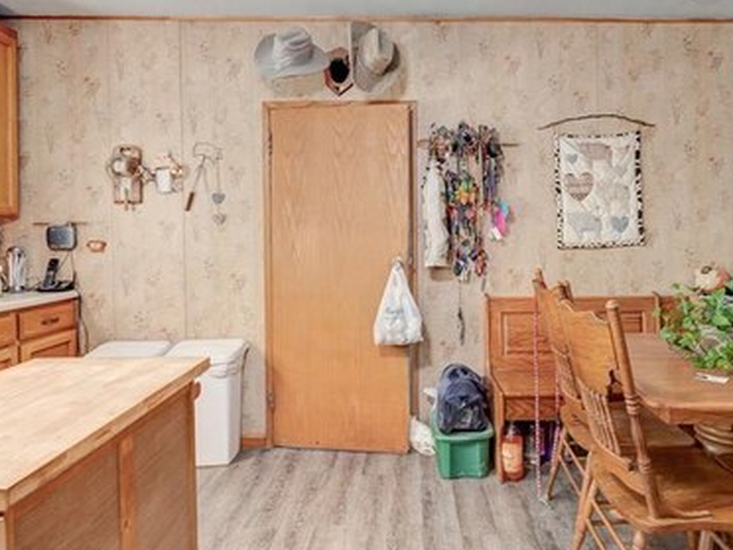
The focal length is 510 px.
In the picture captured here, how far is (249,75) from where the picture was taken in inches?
116

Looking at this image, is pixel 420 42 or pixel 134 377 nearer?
pixel 134 377

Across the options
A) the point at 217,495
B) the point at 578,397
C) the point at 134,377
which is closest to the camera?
the point at 134,377

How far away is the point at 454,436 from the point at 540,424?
481mm

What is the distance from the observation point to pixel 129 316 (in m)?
3.15

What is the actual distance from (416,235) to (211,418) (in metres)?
1.49

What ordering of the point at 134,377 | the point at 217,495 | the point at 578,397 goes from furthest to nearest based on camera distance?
1. the point at 217,495
2. the point at 578,397
3. the point at 134,377

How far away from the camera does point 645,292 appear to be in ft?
9.79

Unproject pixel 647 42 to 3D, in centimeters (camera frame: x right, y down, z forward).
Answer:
(168, -139, 284)

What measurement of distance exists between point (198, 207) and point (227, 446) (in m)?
1.34

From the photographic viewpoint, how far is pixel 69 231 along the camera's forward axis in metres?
3.09

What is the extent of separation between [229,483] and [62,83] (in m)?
2.43

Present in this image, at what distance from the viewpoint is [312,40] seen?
2.88 metres

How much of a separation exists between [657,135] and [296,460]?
281 centimetres

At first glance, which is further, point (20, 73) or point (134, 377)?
point (20, 73)

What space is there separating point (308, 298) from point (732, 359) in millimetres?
2074

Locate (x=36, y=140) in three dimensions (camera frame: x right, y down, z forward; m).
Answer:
(-1.91, -0.79, 3.06)

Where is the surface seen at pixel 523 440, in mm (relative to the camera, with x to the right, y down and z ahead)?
(827, 851, 2719)

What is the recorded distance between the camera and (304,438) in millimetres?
3098

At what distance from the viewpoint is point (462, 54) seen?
2.89m

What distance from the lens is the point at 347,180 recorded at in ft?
9.62

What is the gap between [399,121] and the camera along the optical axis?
113 inches
